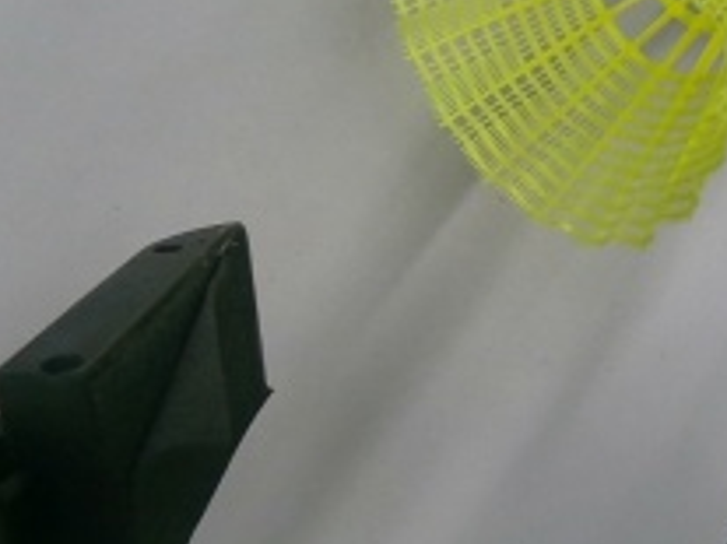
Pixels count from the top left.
camera-to-spot at <433, 222> distance (mm) = 168
closer to camera (the spot at <581, 78> vs the spot at <43, 517>) = spot at <43, 517>
the spot at <651, 538> depth estimate (mm) = 178
